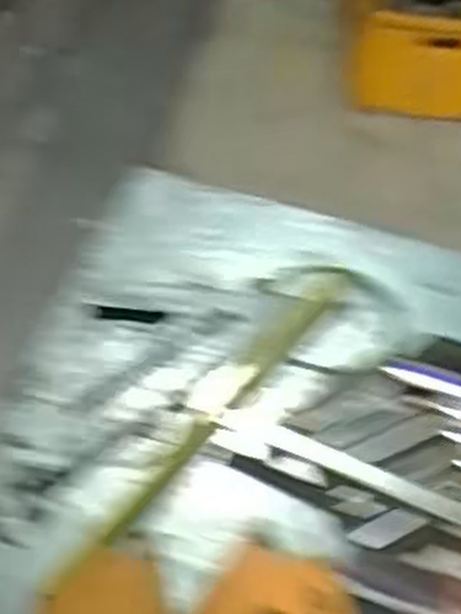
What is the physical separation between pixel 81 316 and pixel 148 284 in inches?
2.24

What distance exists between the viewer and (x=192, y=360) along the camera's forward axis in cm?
67.6

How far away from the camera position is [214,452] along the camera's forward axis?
2.066 ft

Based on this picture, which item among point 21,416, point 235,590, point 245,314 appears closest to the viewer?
point 235,590

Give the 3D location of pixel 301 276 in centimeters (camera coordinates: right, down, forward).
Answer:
(5.4, -2.2, 73.9)

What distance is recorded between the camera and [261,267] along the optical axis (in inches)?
29.53

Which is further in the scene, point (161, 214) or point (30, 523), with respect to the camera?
point (161, 214)

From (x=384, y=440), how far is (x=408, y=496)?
0.051 meters

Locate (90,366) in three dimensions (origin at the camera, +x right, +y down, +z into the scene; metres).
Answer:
(-0.099, 0.042, 0.662)

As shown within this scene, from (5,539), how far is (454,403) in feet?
1.024

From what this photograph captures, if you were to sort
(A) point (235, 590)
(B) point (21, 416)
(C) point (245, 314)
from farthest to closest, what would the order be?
(C) point (245, 314) → (B) point (21, 416) → (A) point (235, 590)

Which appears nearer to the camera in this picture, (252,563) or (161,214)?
(252,563)

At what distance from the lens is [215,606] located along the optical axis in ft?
1.773

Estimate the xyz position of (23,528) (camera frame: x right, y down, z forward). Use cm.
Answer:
(-12.9, 13.9, 57.6)

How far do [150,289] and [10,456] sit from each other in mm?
171

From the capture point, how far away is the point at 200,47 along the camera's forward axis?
6.810 feet

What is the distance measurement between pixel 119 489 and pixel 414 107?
1587 millimetres

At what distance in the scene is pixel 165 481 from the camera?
60.6cm

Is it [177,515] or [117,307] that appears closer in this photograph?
[177,515]

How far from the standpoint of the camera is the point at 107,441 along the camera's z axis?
61.9 centimetres

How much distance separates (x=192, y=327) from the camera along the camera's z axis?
693mm

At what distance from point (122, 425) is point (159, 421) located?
2.5cm

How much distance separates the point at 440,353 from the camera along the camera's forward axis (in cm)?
66.6
